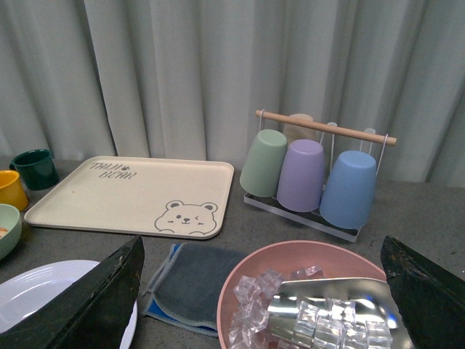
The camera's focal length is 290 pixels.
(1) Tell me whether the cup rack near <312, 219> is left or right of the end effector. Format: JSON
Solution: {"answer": "right"}
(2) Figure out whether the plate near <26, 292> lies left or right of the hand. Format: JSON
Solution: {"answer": "left"}
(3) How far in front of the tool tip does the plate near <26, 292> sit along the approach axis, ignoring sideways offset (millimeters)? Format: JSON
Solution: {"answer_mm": 186}
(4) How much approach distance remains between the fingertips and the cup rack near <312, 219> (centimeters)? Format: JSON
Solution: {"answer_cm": 34.2}
